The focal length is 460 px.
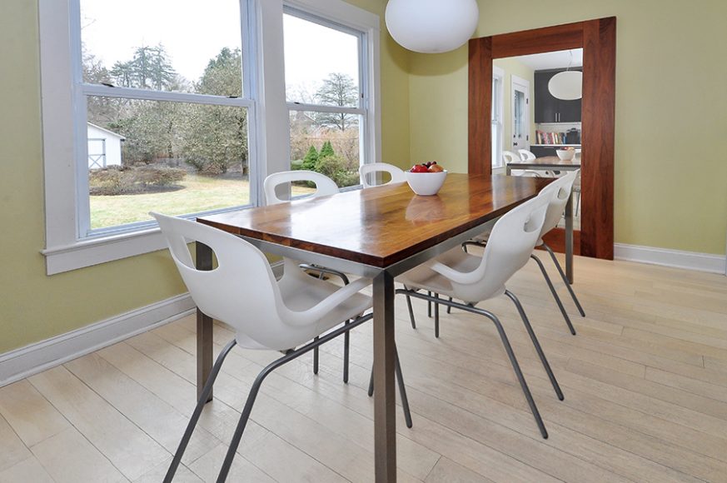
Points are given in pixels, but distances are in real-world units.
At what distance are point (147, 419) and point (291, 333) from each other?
865mm

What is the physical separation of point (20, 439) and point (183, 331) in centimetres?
94

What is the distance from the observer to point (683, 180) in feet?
11.3

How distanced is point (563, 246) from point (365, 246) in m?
3.32

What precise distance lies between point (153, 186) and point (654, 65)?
362 centimetres

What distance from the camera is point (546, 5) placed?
3.84 m

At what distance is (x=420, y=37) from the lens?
2.60 metres

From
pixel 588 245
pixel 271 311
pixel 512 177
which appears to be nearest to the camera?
pixel 271 311

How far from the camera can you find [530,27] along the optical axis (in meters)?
3.93

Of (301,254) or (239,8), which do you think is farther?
(239,8)

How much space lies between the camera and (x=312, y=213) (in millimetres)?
1720

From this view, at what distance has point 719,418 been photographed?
1622 millimetres

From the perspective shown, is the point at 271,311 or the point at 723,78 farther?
the point at 723,78

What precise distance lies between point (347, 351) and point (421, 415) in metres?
0.40

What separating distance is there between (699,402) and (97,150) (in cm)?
284

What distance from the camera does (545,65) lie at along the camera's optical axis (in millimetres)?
3889

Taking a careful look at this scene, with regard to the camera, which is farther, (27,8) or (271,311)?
(27,8)

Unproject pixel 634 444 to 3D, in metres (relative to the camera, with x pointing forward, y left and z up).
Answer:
(1.49, -0.88, -0.66)

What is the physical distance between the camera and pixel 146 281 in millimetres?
2492

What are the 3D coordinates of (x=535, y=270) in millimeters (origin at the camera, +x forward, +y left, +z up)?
(3465, -1301, -217)

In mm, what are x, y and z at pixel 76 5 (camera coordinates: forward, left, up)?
(2123, 1328, 1092)

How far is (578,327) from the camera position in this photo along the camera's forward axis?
2.42 m

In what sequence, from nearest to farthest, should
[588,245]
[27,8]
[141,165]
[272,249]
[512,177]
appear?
[272,249] → [27,8] → [141,165] → [512,177] → [588,245]
